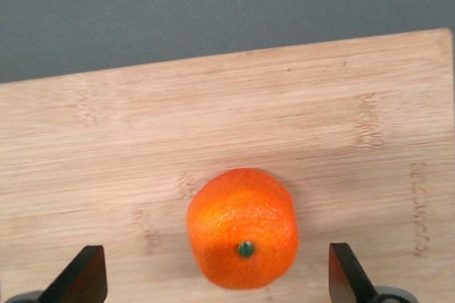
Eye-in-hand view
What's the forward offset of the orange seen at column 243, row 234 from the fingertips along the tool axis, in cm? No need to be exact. 4
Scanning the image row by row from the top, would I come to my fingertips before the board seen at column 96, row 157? No.
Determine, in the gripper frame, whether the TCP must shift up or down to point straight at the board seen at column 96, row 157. up
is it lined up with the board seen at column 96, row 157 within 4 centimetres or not No.
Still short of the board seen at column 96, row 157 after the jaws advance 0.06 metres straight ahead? Yes.
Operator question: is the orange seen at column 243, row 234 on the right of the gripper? Yes.
